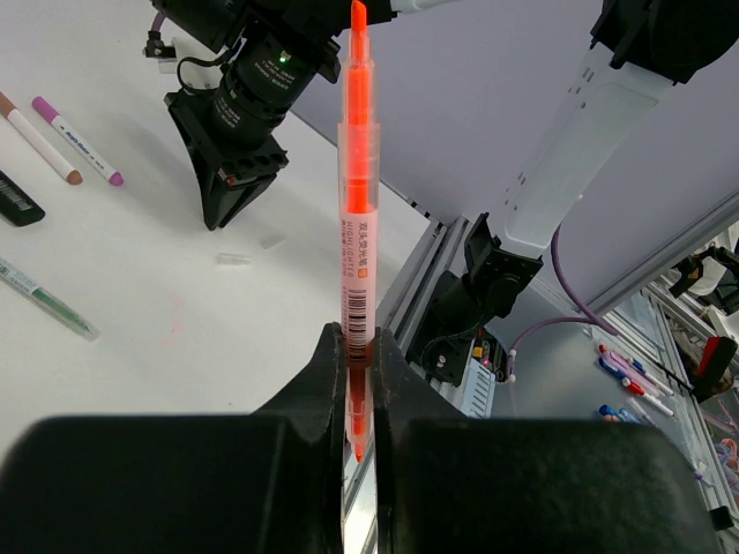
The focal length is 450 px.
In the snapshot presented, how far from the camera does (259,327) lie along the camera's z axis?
41.4cm

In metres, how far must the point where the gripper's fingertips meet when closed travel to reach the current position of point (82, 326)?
0.28

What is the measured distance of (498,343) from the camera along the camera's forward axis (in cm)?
61.5

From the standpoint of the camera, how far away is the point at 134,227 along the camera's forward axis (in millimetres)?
410

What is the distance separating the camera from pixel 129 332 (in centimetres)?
34.3

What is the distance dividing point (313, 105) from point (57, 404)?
0.67 meters

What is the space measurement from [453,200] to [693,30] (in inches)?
20.52

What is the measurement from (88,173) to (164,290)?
0.485 feet

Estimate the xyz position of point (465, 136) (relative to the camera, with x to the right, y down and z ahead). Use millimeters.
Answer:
(160, -245, 761)

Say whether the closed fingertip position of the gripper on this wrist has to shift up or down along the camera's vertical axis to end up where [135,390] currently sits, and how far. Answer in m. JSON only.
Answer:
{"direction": "down", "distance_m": 0.058}

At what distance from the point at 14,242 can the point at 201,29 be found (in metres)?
0.21

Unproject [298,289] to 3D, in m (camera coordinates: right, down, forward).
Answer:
(-0.077, 0.008, 0.475)

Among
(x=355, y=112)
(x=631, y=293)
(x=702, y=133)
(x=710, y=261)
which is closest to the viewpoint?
(x=355, y=112)

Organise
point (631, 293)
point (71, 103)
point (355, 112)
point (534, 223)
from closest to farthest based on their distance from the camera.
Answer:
point (355, 112) < point (534, 223) < point (71, 103) < point (631, 293)

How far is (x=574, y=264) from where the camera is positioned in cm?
80.4

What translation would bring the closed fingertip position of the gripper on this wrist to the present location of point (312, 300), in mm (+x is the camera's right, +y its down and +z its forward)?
(-60, 1, 327)

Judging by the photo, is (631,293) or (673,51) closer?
(673,51)

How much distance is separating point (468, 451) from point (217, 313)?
38.9 cm

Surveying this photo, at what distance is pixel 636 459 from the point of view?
0.106ft

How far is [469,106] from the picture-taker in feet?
2.41

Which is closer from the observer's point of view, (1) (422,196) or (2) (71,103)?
(2) (71,103)

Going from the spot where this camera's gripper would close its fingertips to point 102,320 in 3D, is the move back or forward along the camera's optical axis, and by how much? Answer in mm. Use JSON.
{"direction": "forward", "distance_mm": 188}

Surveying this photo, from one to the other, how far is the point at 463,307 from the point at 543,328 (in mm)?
256

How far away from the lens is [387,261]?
0.60 m

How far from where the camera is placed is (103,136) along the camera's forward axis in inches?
18.31

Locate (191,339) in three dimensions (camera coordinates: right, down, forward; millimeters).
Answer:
(-148, 48, 367)

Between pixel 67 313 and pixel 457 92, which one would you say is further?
pixel 457 92
